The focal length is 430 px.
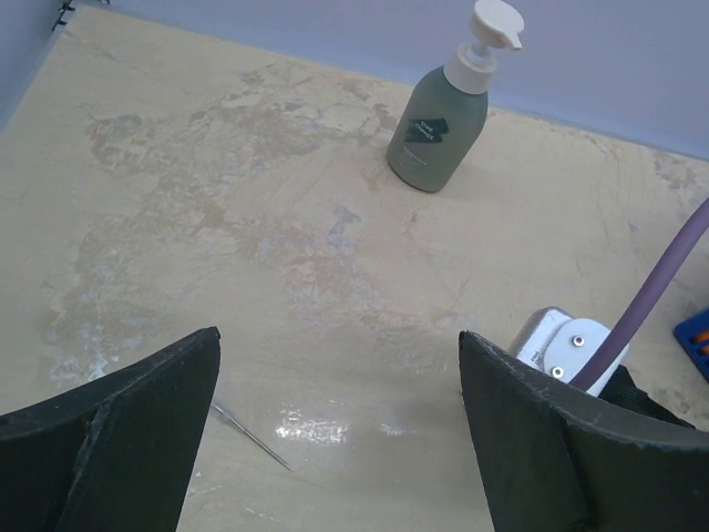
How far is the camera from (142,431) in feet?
0.310

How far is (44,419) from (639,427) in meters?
0.101

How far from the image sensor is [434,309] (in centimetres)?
45.6

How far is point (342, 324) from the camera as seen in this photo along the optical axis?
42.2 cm

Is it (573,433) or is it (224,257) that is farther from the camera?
(224,257)

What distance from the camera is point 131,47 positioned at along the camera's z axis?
1.697 feet

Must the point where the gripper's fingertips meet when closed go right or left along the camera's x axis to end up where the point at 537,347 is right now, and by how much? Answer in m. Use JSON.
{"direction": "right", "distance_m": 0.100}

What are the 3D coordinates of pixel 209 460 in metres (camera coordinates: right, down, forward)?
(-0.120, 0.151, 0.339)

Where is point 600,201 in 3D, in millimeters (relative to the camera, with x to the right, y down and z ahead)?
(340, -97, 609)

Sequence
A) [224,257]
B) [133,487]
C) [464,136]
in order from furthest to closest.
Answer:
[464,136]
[224,257]
[133,487]

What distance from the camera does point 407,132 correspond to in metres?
0.480

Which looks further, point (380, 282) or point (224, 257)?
point (380, 282)

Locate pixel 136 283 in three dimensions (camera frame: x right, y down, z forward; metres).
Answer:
(-0.203, 0.012, 0.388)

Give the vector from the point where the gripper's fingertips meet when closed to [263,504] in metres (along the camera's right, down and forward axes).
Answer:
(-0.069, 0.159, 0.187)

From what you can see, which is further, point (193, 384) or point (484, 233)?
point (484, 233)

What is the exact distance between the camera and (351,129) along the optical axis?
0.547m

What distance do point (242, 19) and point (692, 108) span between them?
695 mm

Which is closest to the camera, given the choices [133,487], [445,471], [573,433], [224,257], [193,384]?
[573,433]

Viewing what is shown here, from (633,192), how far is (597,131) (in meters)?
0.121

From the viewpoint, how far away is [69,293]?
369 mm

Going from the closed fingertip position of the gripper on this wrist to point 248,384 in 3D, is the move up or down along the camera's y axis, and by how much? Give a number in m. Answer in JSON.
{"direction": "down", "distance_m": 0.075}

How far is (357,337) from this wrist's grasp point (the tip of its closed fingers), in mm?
275

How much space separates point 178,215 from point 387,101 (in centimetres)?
32.3

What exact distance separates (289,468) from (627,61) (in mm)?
686

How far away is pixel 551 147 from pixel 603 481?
65.9 cm

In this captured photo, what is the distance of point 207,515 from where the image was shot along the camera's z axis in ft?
1.057

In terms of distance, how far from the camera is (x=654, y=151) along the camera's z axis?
0.704m
